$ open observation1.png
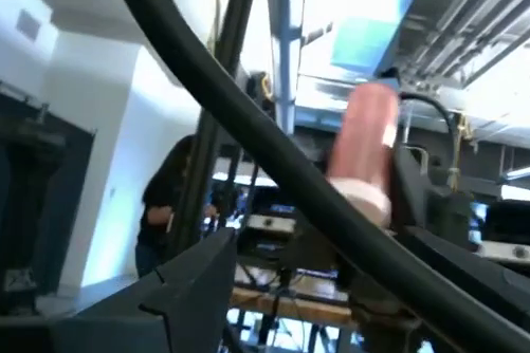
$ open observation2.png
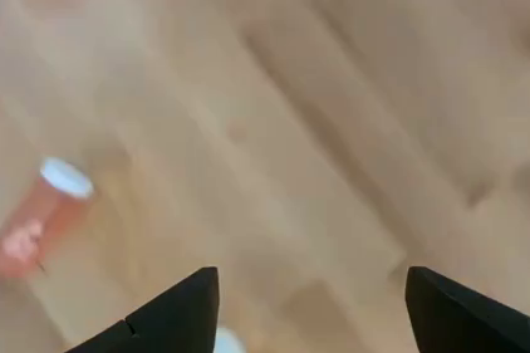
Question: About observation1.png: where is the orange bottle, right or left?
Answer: Right.

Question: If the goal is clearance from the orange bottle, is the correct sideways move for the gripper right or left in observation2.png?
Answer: Right.

